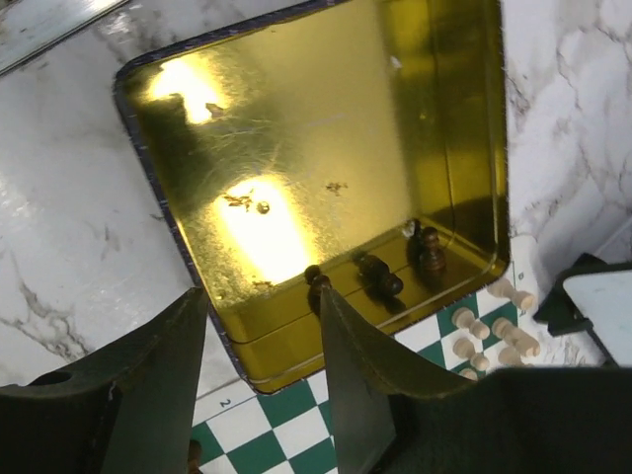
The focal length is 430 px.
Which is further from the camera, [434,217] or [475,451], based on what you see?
[434,217]

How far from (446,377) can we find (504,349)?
0.344 metres

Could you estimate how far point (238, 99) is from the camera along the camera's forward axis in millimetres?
213

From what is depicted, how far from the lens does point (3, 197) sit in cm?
18.9

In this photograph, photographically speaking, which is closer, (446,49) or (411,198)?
(446,49)

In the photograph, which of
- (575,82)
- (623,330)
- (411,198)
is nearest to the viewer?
(411,198)

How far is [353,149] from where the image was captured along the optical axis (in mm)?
249

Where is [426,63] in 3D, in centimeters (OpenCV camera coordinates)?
(6.0, -9.5, 24.0)

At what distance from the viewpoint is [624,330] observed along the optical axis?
36.2 cm

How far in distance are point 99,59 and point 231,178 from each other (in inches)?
3.23

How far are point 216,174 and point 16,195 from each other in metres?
0.095

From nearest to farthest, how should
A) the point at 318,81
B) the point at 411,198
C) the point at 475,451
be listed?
the point at 475,451
the point at 318,81
the point at 411,198

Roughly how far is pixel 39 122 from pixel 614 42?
0.359 meters

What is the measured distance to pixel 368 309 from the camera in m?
0.256

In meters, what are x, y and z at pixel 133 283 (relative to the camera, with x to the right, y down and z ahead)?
(-0.101, 0.026, 0.228)

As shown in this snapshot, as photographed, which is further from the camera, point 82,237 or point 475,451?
point 82,237

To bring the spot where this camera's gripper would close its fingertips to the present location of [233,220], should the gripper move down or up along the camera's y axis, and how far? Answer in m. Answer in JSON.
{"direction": "up", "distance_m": 0.030}

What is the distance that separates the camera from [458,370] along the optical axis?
36.3cm

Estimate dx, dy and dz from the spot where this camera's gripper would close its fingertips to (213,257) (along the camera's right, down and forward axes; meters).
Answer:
(-0.039, -0.009, 0.090)

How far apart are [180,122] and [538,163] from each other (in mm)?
252

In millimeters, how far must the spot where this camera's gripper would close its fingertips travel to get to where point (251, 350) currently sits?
100

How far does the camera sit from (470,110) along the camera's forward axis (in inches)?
9.16

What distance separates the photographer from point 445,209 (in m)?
0.279

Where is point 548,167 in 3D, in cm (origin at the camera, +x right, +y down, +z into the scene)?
(16.8, -5.0, 32.3)

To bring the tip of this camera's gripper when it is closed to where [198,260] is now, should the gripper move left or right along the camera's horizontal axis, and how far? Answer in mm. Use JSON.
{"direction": "left", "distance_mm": 47}

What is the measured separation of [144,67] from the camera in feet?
0.621

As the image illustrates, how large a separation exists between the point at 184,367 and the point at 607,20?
1.127 feet
